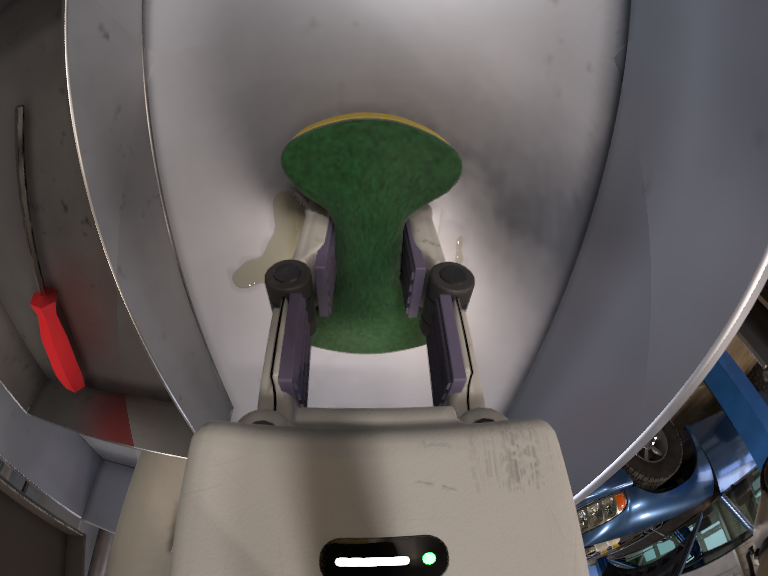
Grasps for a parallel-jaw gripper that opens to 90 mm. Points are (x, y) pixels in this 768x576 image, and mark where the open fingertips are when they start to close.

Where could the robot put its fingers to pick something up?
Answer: [[23, 258], [64, 260]]

